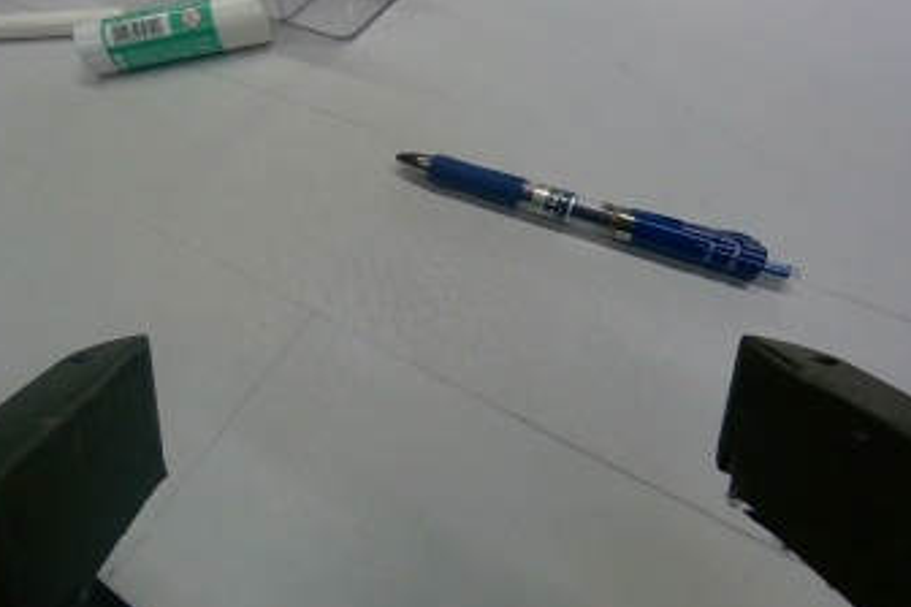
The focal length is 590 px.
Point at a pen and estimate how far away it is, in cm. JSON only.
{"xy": [722, 250], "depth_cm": 20.4}
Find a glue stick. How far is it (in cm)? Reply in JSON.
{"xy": [207, 25], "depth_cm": 29.2}
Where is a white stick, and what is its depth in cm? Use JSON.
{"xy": [23, 25], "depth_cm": 33.2}
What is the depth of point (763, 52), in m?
0.267
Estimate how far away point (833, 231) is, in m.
0.214
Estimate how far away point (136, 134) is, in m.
0.284
